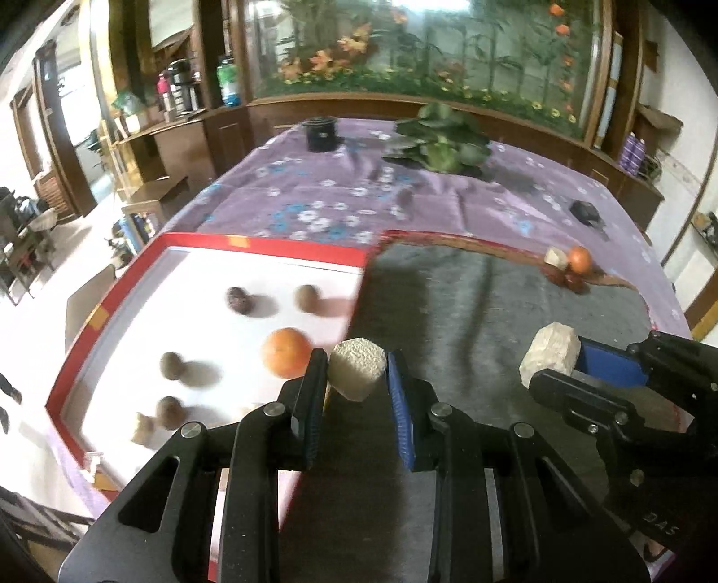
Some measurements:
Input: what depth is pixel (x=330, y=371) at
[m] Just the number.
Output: 0.117
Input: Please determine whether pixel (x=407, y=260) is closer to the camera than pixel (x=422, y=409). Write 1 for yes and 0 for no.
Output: 0
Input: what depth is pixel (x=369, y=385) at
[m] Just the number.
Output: 0.114
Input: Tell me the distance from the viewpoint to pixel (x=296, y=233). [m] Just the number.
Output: 0.308
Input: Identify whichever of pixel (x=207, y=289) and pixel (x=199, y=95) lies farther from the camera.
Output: pixel (x=199, y=95)
